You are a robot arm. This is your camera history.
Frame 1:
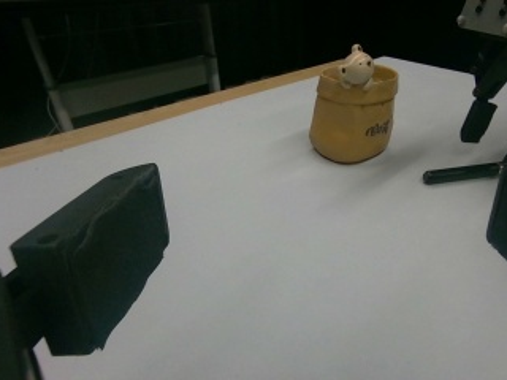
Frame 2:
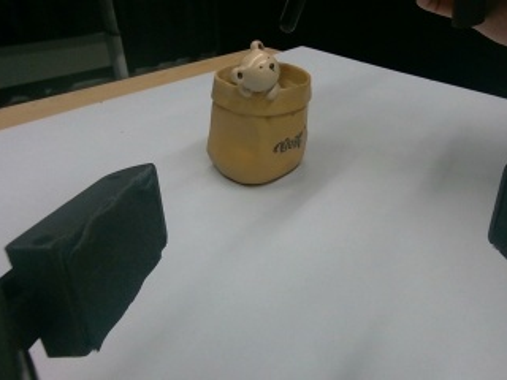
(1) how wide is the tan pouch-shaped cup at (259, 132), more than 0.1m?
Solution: no
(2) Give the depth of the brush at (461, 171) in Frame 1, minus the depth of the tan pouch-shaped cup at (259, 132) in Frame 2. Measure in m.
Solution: 0.060
